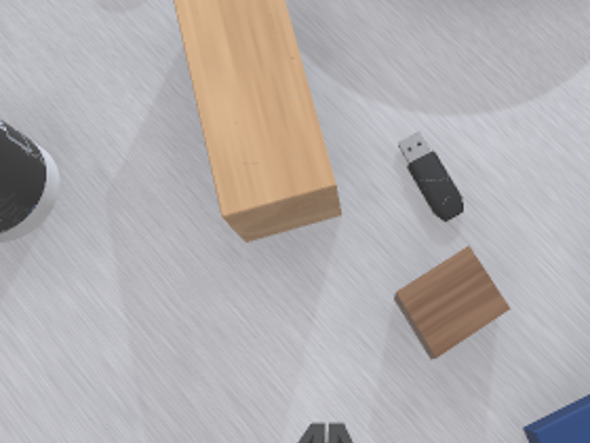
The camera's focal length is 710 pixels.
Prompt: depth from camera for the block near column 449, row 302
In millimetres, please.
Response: Around 298 mm.

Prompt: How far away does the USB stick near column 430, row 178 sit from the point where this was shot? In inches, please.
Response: 13.0 in, roughly.

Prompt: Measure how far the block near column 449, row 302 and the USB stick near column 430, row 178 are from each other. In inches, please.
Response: Straight line: 2.5 in.

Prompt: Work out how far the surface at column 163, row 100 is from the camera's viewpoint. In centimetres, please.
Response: It's 36.2 cm away.

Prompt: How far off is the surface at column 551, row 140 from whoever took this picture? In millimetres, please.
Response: I'd say 338 mm.

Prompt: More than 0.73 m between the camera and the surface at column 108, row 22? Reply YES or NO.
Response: NO

